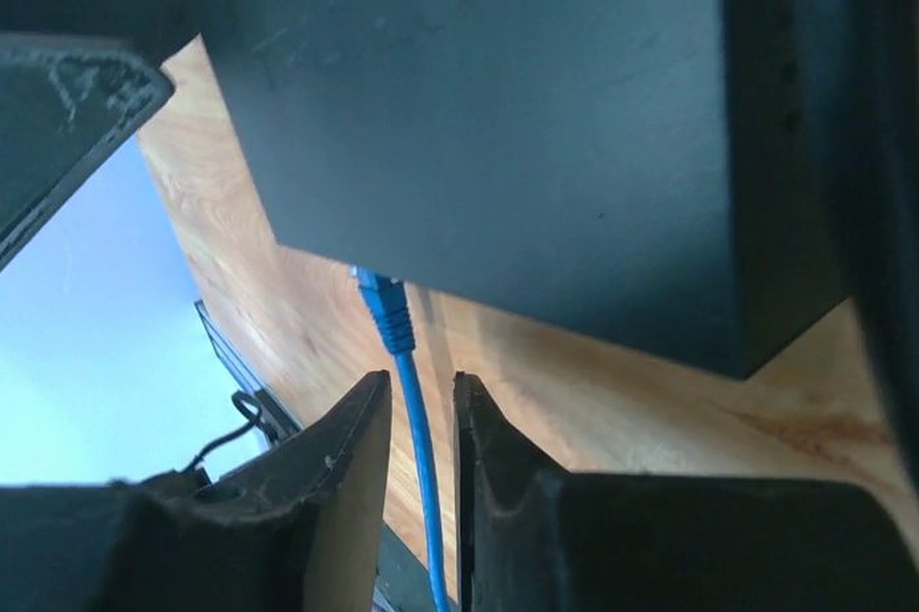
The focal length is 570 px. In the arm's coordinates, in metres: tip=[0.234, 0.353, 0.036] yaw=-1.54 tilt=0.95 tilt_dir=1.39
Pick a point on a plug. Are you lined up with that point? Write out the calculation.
Plug: at (383, 300)
Where the gripper would land if lowered vertically: (482, 350)
Error right in the picture: about -0.026 m
Error up in the picture: about 0.010 m
Picture right, in the arm's axes = (cos(yaw), sin(yaw)) = (cos(-1.54), sin(-1.54)) = (0.031, -1.000)
Picture up, in the arm's axes = (-sin(yaw), cos(yaw)) = (1.000, 0.031)
Move = error right * picture right + error up * picture up = -0.026 * (0.031, -1.000) + 0.010 * (1.000, 0.031) = (0.009, 0.026) m
New position = tip + move = (0.234, 0.353) + (0.009, 0.026) = (0.243, 0.379) m
Distance to move = sqrt(0.009^2 + 0.026^2) = 0.028 m
Lined up (within 0.02 m)? 0.028 >= 0.02, so no
